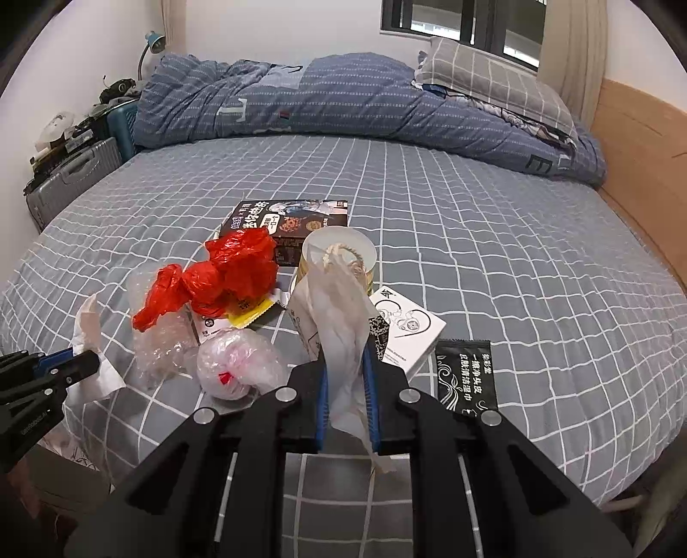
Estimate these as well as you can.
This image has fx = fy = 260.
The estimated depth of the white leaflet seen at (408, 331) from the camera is 210 millimetres.
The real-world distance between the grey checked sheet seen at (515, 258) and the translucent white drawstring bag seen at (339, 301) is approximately 365 millimetres.
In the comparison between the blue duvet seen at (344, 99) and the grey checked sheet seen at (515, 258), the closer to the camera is the grey checked sheet.
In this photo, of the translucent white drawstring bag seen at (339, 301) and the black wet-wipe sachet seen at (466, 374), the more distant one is the black wet-wipe sachet.
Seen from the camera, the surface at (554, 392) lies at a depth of 198 millimetres.
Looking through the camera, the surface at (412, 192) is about 501 millimetres away.
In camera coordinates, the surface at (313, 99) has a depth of 684 millimetres.
